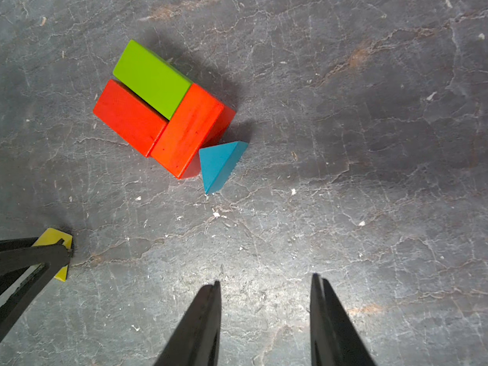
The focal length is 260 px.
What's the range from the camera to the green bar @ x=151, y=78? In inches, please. 7.7 in
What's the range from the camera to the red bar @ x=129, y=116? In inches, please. 7.8 in
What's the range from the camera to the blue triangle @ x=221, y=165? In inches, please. 7.3 in
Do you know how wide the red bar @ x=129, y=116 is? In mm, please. 31 mm
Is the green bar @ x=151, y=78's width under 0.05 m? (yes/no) Yes
